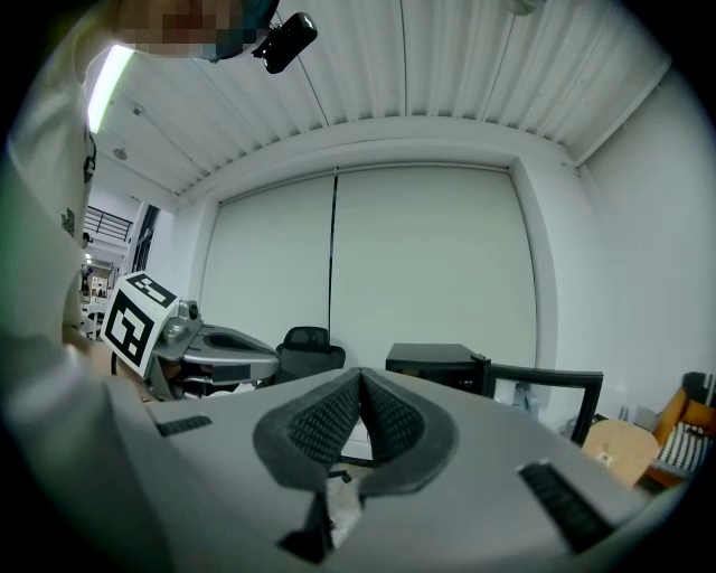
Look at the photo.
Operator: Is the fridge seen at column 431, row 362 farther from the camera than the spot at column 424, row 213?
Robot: no
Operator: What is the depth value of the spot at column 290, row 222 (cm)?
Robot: 156.5 centimeters
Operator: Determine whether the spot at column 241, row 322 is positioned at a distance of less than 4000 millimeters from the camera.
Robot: yes
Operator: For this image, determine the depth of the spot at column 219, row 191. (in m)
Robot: 1.686 meters
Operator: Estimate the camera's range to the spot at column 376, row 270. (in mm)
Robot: 1334 millimeters
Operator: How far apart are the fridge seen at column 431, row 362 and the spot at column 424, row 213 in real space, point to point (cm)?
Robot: 120.6 centimeters
